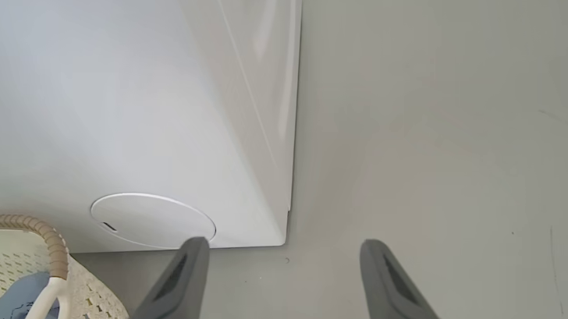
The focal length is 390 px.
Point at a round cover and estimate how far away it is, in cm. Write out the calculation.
Location: (154, 220)
Edges: (91, 216), (215, 228)
Apparent span = √((215 - 91)² + (228 - 216)²) = 125 px
True span ≈ 10.2 cm
Depth = focal length × true span / apparent span = 390 × 10.2 / 125 = 31.8 cm
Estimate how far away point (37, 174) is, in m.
0.26
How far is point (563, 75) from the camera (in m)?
0.38
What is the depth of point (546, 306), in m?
0.28
